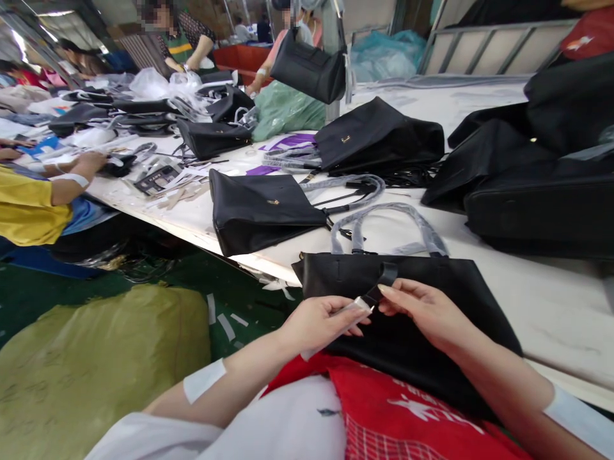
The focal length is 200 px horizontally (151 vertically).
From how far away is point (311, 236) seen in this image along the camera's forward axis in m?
0.507

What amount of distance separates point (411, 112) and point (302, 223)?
39.34 inches

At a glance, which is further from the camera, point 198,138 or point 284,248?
point 198,138

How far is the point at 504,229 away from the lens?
413 millimetres

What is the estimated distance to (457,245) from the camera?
0.446 metres

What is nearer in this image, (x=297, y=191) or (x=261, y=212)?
(x=261, y=212)

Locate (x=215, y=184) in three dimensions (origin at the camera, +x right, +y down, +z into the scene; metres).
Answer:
(-0.225, -0.148, 0.471)

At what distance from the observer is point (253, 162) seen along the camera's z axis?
79.8 centimetres

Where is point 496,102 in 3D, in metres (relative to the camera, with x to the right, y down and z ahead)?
(0.764, -0.688, 0.888)

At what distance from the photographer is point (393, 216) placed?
1.775 ft

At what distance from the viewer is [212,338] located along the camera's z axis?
0.978 metres

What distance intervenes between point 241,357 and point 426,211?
1.823 feet

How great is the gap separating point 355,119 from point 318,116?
291 mm

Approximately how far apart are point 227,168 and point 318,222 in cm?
53.8

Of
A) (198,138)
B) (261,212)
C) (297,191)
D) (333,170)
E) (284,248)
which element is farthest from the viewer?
(198,138)

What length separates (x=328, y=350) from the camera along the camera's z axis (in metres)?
0.358

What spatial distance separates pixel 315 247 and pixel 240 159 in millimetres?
636

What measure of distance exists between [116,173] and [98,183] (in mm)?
96

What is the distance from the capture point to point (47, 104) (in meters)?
1.648

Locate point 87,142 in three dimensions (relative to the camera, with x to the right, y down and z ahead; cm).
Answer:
(-125.7, -66.3, 103.2)

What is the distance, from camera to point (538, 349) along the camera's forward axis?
337mm

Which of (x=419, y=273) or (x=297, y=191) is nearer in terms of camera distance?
(x=419, y=273)

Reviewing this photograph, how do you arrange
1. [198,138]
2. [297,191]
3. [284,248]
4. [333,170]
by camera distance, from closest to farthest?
[284,248]
[297,191]
[333,170]
[198,138]
